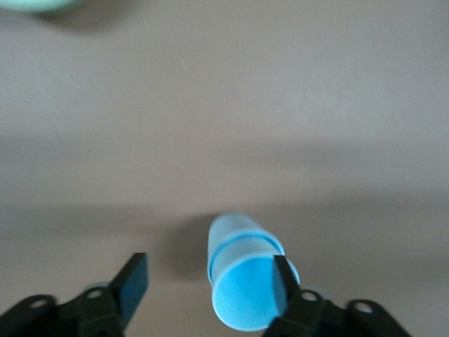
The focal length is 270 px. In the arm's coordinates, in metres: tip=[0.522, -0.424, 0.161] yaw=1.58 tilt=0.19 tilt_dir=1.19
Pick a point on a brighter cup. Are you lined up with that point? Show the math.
Brighter cup: pixel (234, 268)
Where the gripper would land: (193, 202)
Offset right in the image: about 0.029 m
Offset up in the image: about -0.035 m
Image right, in the arm's axes = (cos(yaw), sin(yaw)) = (cos(1.58), sin(1.58)) = (-0.009, 1.000)
Image up, in the arm's axes = (-sin(yaw), cos(yaw)) = (-1.000, -0.009)
Move = offset right * image right + offset up * image up = 0.029 * (-0.009, 1.000) + (-0.035) * (-1.000, -0.009) = (0.035, 0.029) m
Target = tip + move = (0.522, -0.424) + (0.035, 0.029) = (0.557, -0.395) m
Length of the move = sqrt(0.035^2 + 0.029^2) = 0.045 m
Lined up (within 0.02 m)? 0.045 >= 0.02, so no
